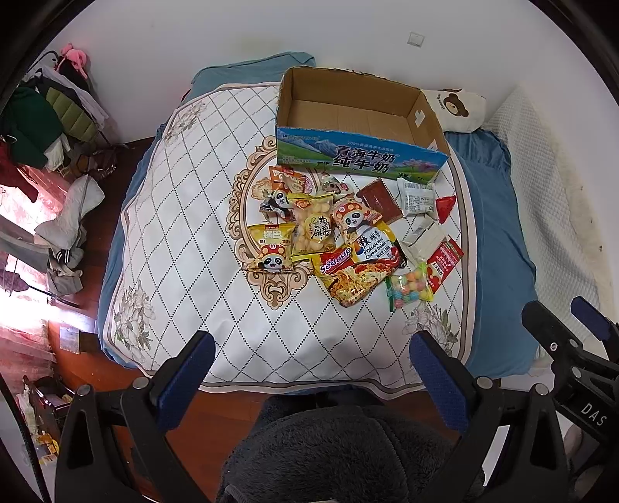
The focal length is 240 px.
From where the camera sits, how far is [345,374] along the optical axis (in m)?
0.472

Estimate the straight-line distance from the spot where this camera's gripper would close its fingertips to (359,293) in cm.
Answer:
32.7

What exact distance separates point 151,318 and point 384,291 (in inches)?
19.43

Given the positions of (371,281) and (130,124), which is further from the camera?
(130,124)

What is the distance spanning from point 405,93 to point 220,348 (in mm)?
759

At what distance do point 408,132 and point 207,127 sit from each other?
55.0 cm

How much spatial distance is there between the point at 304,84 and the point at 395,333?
2.092 ft

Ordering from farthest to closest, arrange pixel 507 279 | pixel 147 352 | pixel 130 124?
pixel 130 124 → pixel 507 279 → pixel 147 352

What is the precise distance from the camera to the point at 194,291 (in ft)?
1.401

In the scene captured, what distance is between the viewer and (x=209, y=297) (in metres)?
0.434

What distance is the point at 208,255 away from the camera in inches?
17.50

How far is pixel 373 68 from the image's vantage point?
104.5cm

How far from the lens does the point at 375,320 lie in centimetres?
45.3

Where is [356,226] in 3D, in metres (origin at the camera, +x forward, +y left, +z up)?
(0.447, -0.084, 0.067)

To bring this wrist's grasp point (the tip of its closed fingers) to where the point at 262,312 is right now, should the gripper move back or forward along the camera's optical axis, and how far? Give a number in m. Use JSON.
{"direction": "forward", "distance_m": 0.304}

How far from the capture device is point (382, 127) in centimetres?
54.8

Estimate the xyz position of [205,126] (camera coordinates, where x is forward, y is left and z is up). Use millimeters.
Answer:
(519, 285, 363)

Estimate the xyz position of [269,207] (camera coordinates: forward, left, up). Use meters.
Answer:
(0.450, 0.082, 0.104)

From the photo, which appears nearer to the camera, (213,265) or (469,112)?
(213,265)

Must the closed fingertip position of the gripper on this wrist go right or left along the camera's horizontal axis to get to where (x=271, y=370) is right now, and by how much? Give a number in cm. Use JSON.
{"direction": "left", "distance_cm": 8.1}

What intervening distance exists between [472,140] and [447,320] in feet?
4.025

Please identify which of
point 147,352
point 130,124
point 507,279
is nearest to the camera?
point 147,352

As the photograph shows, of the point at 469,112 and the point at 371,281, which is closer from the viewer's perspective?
the point at 371,281

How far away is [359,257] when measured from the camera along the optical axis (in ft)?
1.465

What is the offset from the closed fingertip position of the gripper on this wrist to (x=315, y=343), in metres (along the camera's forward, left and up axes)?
(0.294, -0.007, -0.117)

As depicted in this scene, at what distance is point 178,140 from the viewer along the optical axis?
51.4 cm

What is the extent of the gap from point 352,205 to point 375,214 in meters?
0.049
